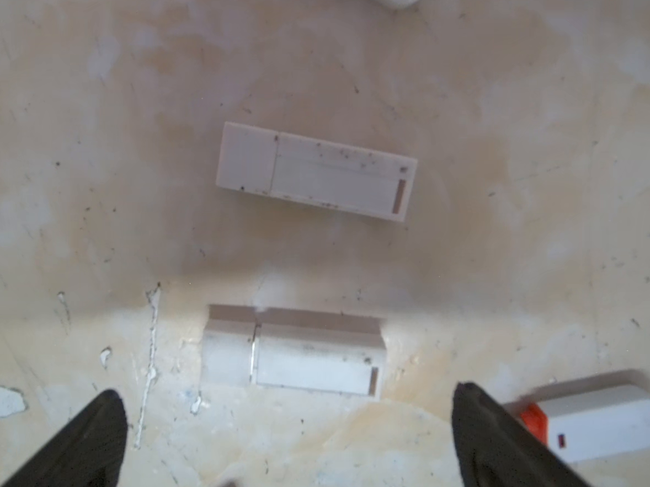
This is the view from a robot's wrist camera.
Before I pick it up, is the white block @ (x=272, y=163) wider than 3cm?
no

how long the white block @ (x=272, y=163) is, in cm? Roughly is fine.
6cm

